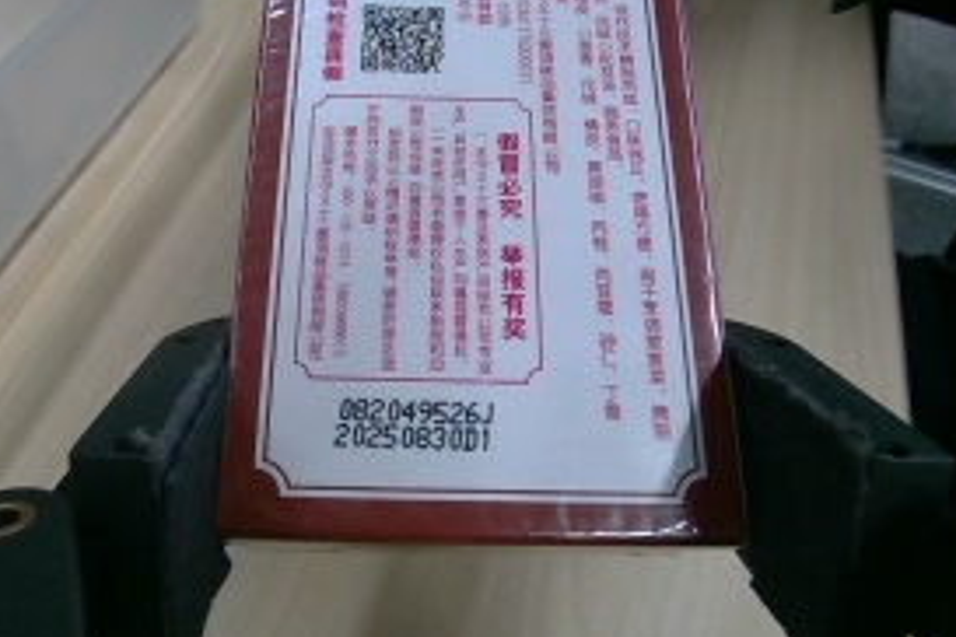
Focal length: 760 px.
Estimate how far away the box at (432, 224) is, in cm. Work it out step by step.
Physical size ~ 5.1 cm
Opposite edges: (246, 224), (705, 224)
Size in pixels = 705 - 246 = 459 px
Depth = focal length * physical size / size in pixels = 760 * 5.1 / 459 = 8.4 cm
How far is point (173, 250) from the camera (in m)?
0.200
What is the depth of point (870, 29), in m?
0.302
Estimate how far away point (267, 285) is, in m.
0.083
